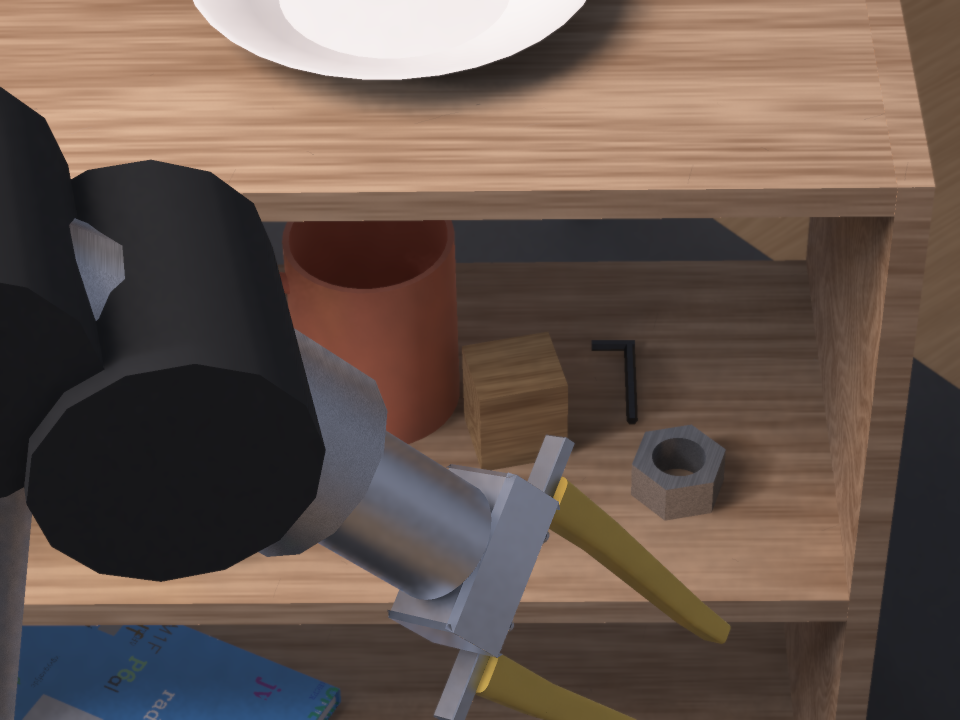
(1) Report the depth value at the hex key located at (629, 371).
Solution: From the look of it, the hex key located at (629, 371) is 1.23 meters from the camera.
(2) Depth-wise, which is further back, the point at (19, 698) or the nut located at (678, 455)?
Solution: Of the point at (19, 698) and the nut located at (678, 455), the camera is farther from the point at (19, 698).
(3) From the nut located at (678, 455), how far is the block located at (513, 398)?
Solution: Going straight from the nut located at (678, 455) to the block located at (513, 398) covers 0.08 meters.
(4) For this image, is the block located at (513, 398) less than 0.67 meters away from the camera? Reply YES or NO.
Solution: NO
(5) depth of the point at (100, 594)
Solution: In camera coordinates, the point at (100, 594) has a depth of 1.14 meters.
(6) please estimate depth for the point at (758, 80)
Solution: Along the camera's viewing axis, the point at (758, 80) is 1.02 meters out.
